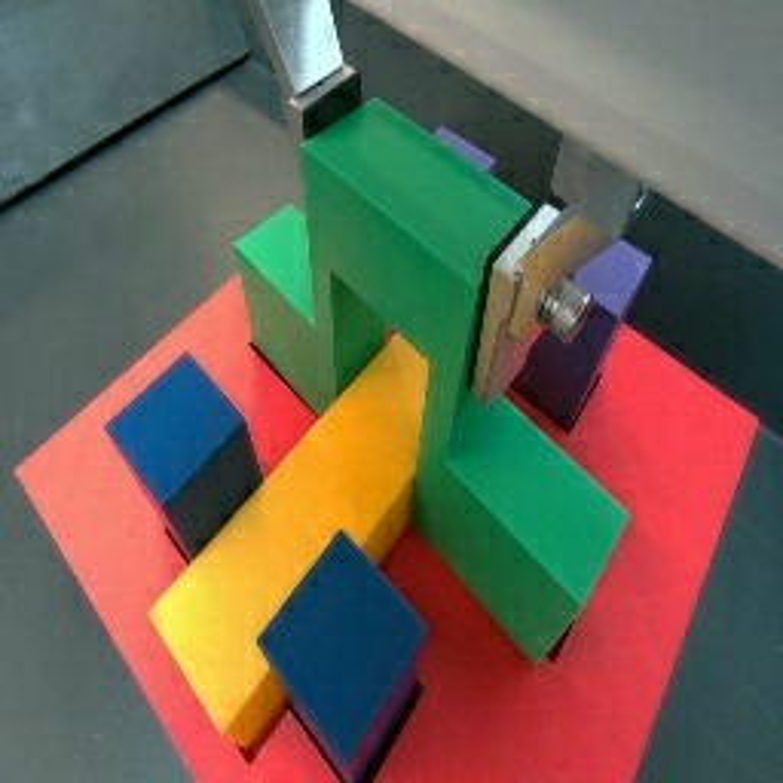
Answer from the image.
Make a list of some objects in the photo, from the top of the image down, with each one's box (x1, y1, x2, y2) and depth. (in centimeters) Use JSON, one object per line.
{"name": "purple block", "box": [434, 125, 495, 174], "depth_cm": 20.7}
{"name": "purple block", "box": [514, 242, 651, 431], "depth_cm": 19.5}
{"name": "red board", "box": [18, 278, 759, 783], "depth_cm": 20.7}
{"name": "yellow block", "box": [150, 336, 428, 746], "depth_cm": 16.6}
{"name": "blue block", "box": [107, 355, 260, 557], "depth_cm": 13.9}
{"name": "blue block", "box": [260, 532, 425, 780], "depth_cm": 11.4}

